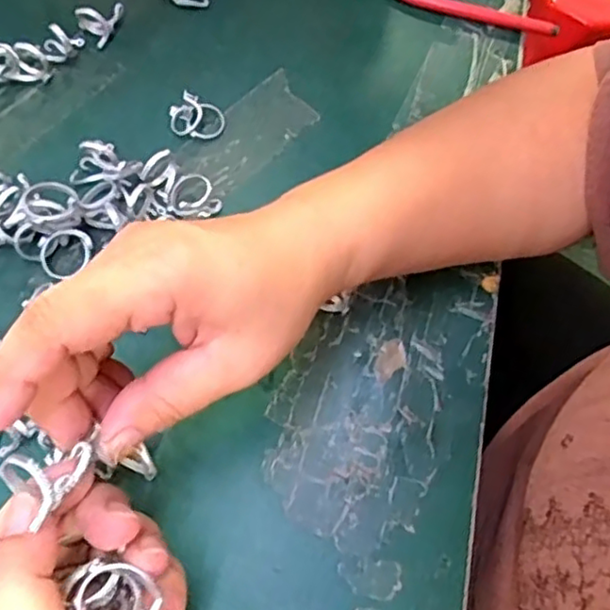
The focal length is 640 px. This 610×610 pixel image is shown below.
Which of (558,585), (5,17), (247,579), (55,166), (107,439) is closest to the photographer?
(107,439)

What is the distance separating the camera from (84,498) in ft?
0.762

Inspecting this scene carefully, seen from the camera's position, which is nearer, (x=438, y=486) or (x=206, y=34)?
(x=438, y=486)

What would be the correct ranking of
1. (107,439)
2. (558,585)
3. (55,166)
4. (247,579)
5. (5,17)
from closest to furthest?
(107,439)
(558,585)
(247,579)
(55,166)
(5,17)

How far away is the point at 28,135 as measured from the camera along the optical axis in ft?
1.184

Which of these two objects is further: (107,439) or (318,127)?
(318,127)

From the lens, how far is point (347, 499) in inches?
11.52

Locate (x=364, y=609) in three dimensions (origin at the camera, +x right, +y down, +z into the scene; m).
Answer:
(0.025, 0.125, 0.276)

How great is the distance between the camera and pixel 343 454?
0.299 metres

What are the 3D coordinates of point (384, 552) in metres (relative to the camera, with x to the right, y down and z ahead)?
(0.034, 0.106, 0.284)

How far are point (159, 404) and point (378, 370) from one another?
124 millimetres

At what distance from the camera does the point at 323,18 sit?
39.6 centimetres

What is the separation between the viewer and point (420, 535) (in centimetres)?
28.7

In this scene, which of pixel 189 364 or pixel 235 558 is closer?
pixel 189 364

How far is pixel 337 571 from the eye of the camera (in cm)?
28.2

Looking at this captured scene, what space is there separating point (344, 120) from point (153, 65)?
122mm

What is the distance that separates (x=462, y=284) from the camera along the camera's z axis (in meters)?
0.331

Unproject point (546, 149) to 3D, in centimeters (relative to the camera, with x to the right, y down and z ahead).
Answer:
(11.1, -7.2, 28.6)

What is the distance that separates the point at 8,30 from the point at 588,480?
394mm

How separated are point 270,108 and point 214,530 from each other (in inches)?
8.98

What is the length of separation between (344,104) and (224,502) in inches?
8.97

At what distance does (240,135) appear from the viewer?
0.364 metres

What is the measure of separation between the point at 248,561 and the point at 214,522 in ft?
0.071
